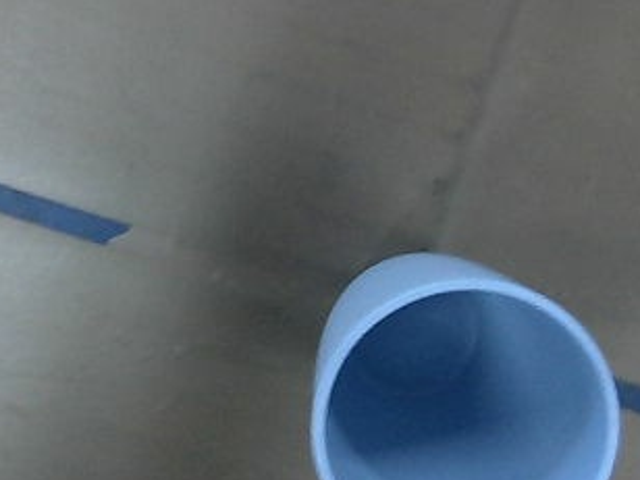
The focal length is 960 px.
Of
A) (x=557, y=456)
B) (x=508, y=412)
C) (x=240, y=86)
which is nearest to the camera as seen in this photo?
(x=557, y=456)

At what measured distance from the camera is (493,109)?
1.111 feet

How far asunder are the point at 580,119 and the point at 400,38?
0.071 metres

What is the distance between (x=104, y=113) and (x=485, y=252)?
0.144m

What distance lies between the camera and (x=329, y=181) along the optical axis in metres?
0.342

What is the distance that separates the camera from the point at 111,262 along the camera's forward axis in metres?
0.344

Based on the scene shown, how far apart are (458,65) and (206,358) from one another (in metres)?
0.138

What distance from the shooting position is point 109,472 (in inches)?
14.07

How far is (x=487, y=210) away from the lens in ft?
1.131

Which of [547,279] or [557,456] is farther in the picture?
[547,279]

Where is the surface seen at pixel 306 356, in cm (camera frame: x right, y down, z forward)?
(-0.5, 4.2, 35.2)

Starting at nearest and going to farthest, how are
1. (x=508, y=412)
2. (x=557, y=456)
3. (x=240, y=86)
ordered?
1. (x=557, y=456)
2. (x=508, y=412)
3. (x=240, y=86)

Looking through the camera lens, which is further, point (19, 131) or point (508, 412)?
point (19, 131)

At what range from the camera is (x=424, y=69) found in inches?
13.22

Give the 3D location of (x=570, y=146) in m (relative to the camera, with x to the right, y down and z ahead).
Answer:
(0.089, -0.033, 0.342)

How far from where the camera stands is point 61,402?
0.352 m

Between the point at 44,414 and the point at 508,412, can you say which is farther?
the point at 44,414

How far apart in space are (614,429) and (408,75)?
144 mm

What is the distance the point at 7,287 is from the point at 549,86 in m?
0.206

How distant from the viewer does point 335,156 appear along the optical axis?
34.0 cm

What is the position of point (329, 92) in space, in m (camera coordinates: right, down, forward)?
(0.003, -0.052, 0.336)

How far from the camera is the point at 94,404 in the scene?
353mm

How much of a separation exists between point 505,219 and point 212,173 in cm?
10.6
